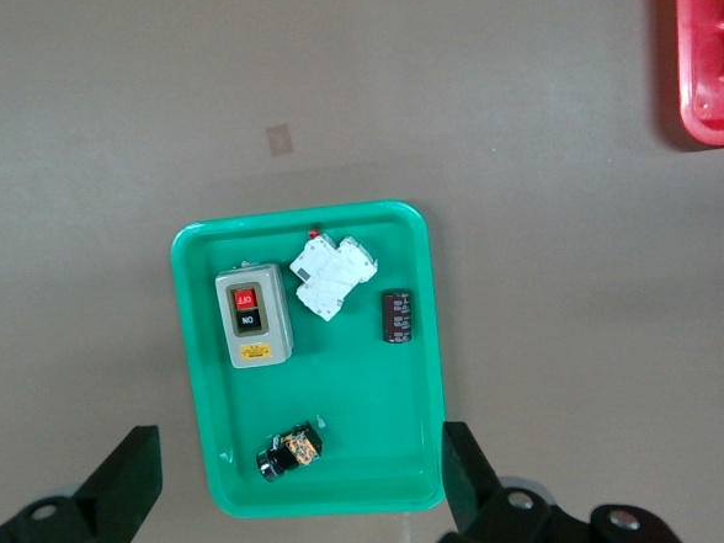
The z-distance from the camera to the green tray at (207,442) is 20.4 in.
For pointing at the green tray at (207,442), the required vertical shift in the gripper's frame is down.
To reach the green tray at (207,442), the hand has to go left.
